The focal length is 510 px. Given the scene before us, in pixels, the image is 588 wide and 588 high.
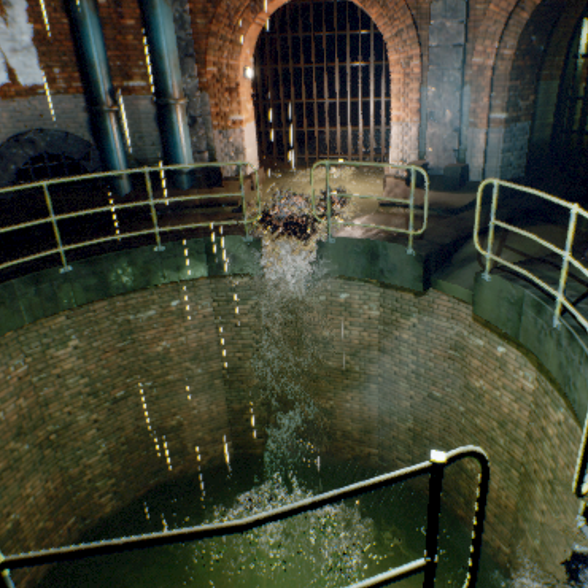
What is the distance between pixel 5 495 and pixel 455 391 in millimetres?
7155

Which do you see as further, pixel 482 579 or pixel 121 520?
pixel 121 520

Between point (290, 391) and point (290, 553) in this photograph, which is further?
point (290, 553)

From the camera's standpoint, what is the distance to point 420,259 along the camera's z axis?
25.1 ft

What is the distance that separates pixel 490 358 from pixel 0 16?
33.3 feet

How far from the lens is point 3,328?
7.37 metres

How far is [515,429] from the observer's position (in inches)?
279

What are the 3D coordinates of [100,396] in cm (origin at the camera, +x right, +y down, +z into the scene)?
(-331, 178, 913)

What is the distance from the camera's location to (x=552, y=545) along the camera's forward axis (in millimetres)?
6277

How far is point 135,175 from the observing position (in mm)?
11263

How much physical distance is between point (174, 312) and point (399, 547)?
6908 mm

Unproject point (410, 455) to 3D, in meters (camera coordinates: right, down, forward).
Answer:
(2.27, 3.10, 9.58)

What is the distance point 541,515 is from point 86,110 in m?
10.8

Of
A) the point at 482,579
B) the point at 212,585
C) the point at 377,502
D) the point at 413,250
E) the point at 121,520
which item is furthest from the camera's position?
the point at 212,585

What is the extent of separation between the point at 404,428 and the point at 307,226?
4.28m

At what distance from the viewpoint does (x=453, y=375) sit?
8.24 m

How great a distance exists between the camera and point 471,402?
7955 millimetres

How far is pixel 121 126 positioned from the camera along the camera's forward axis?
34.7ft

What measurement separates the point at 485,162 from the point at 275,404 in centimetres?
649

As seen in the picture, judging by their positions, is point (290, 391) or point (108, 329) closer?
point (108, 329)

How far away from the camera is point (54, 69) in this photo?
10116 millimetres

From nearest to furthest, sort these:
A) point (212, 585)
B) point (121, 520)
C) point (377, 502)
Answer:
point (121, 520) → point (377, 502) → point (212, 585)

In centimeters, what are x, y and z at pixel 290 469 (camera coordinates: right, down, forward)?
(-4, 386, 1117)
